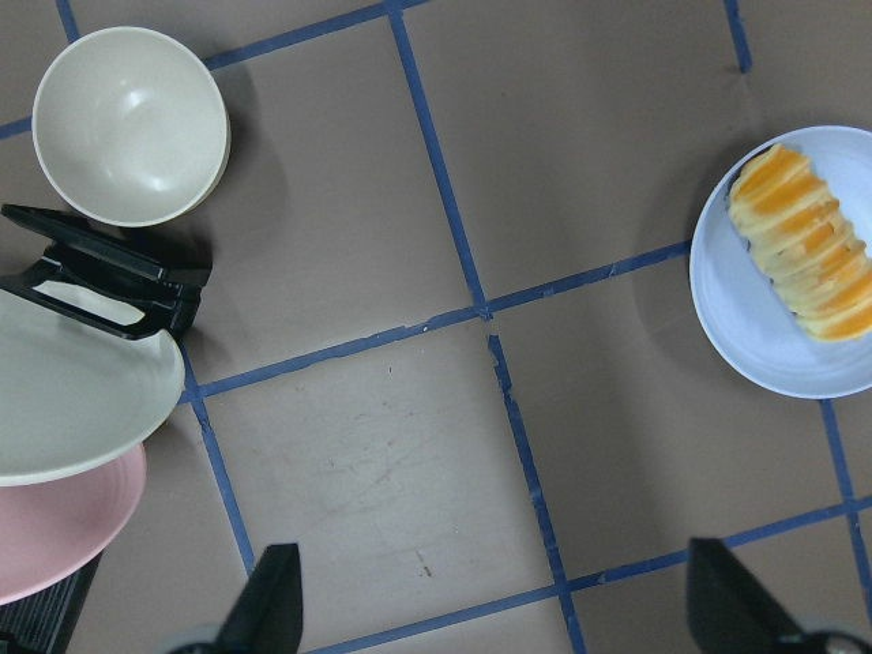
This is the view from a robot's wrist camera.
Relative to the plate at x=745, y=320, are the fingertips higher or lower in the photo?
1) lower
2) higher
1

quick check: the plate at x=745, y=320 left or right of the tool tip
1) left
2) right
2

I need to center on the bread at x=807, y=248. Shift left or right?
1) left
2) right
2

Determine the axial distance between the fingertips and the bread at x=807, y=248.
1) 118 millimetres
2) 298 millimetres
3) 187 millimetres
2

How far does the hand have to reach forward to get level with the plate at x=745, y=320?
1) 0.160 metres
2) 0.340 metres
2

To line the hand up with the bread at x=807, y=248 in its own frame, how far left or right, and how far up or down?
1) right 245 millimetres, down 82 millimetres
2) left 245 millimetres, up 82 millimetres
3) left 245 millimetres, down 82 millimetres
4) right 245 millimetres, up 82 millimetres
4

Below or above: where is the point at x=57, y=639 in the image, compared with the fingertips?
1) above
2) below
2

